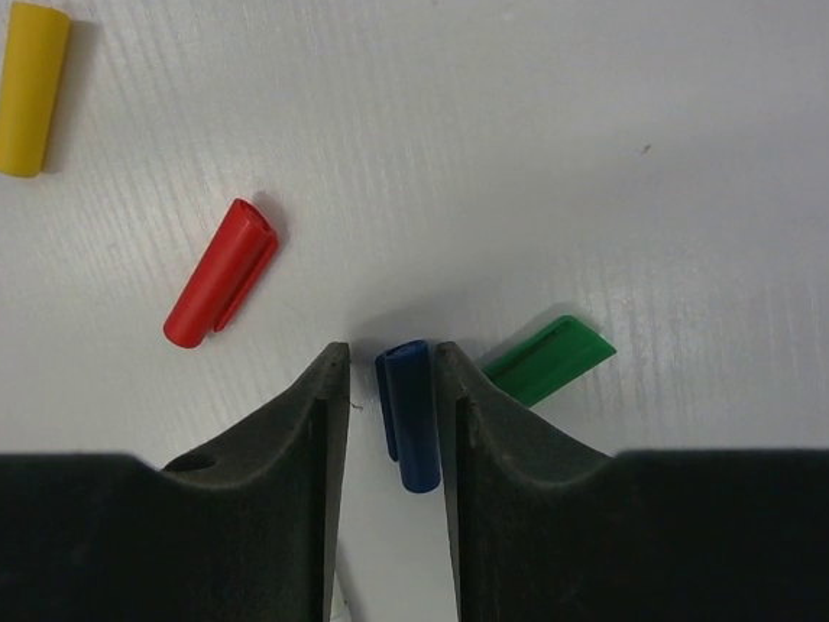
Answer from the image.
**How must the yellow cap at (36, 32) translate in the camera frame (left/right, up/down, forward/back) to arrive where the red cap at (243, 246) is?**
Right 4.7 cm, down 5.0 cm, forward 0.8 cm.

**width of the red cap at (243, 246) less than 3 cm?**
Yep.

